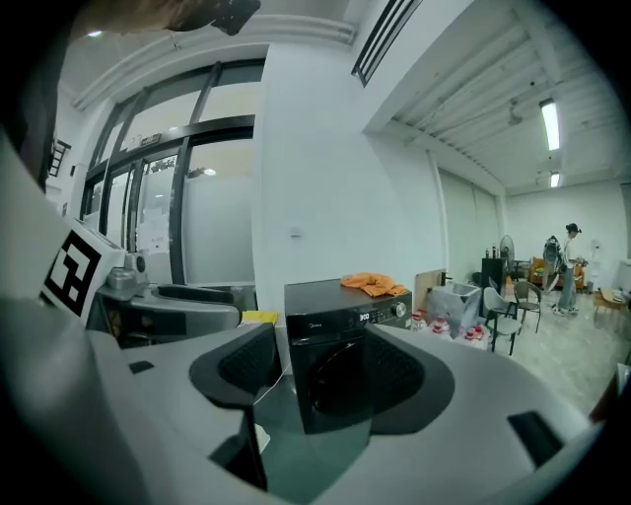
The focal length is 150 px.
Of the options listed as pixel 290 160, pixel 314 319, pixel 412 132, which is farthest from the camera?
pixel 412 132

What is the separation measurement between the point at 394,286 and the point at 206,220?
1842 mm

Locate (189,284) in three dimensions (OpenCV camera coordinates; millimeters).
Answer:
(-1417, 371, 1397)

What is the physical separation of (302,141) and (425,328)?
2100 millimetres

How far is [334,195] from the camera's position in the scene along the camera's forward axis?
136.2 centimetres

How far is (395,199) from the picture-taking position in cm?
150.3

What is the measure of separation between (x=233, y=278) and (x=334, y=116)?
2147mm

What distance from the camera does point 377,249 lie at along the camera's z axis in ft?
4.79

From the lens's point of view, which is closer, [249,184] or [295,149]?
[295,149]

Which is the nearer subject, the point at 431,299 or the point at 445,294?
the point at 445,294

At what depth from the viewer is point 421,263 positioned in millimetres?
1597

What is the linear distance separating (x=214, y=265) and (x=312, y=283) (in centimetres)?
116.6

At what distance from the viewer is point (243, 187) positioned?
1496mm

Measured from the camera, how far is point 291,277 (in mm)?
1294

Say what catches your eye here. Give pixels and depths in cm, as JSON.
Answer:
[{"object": "machine", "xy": [335, 326], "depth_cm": 54.2}]

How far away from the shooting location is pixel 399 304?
1.958 feet

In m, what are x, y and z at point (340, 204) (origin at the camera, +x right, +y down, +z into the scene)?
(0.259, -0.456, 1.375)

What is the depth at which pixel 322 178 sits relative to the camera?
133.6 centimetres
